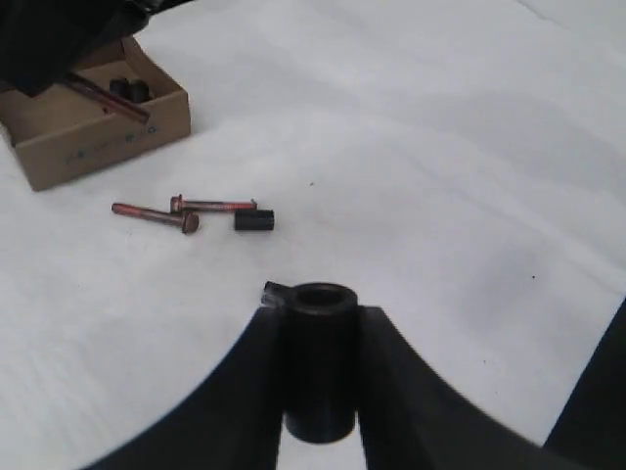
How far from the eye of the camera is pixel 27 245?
0.392m

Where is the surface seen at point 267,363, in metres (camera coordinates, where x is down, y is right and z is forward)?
(0.028, -0.009, 0.089)

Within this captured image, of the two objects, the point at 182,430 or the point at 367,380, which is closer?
the point at 182,430

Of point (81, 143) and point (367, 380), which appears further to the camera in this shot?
point (81, 143)

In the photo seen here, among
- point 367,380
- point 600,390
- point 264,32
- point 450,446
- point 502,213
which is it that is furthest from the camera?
point 264,32

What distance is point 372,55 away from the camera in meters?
0.645

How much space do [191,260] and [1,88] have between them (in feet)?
0.892

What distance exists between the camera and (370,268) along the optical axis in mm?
421

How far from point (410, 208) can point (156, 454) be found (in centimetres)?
42.9

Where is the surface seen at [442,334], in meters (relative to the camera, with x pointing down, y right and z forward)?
(0.096, 0.102, 0.386)

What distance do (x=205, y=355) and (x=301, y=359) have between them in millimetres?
271

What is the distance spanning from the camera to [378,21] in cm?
70.7

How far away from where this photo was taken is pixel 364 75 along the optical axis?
2.010ft

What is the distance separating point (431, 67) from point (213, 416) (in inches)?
25.09

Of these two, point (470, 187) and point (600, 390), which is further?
point (470, 187)

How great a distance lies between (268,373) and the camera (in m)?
0.089

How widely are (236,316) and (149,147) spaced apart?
0.642 ft

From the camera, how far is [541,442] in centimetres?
33.9

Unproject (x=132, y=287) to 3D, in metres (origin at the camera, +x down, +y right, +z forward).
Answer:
(0.057, -0.142, 0.381)

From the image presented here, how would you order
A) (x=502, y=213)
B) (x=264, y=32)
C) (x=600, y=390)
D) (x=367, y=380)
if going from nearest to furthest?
(x=367, y=380), (x=600, y=390), (x=502, y=213), (x=264, y=32)

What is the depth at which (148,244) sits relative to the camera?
16.09 inches

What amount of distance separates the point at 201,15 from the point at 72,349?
485 mm

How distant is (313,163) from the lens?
1.641ft
